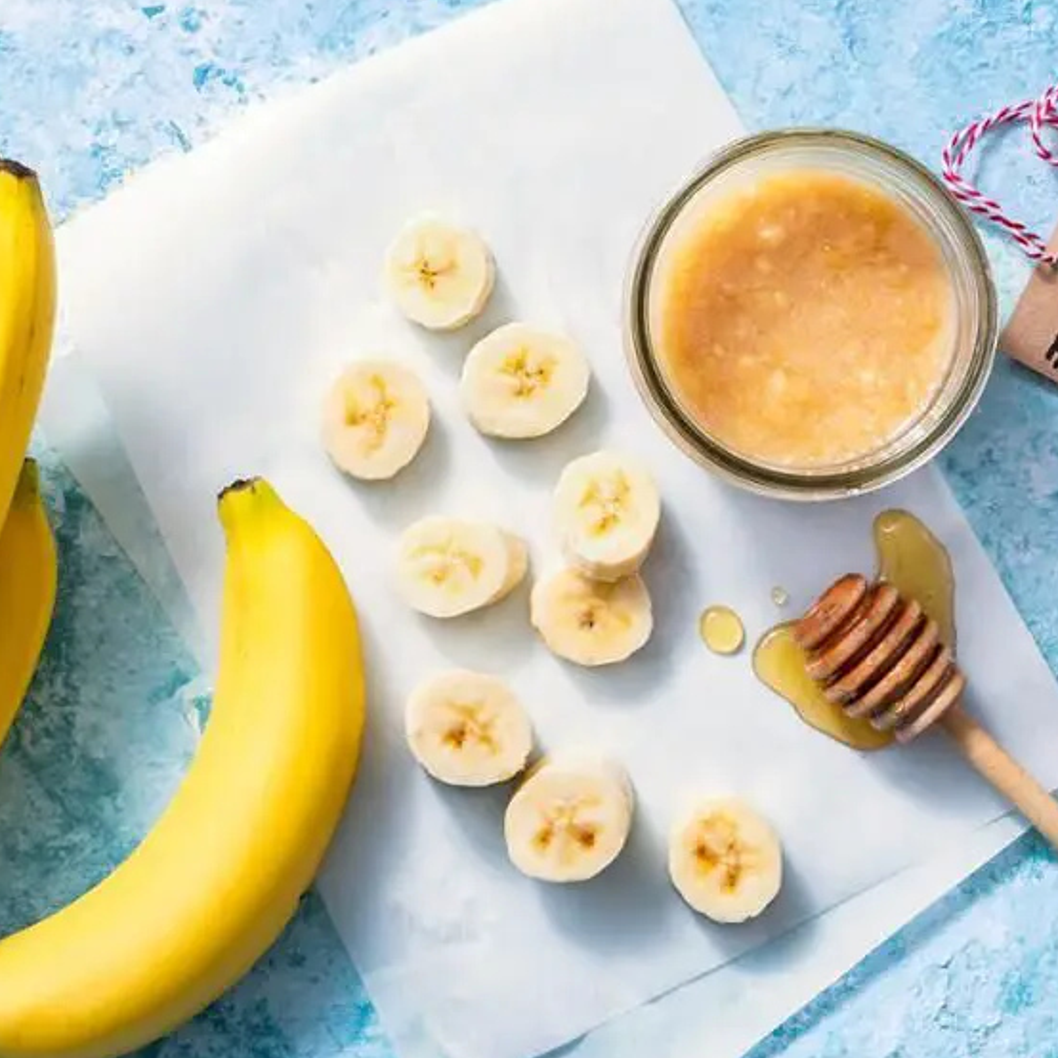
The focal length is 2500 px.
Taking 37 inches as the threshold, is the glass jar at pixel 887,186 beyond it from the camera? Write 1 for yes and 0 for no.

0

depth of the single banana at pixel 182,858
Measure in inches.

Roughly 24 inches

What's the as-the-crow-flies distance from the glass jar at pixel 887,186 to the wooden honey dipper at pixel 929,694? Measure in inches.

Roughly 5 inches

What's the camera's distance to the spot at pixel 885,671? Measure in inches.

Roughly 24 inches

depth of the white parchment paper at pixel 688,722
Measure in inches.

Roughly 25 inches

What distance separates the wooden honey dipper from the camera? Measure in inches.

Roughly 24 inches

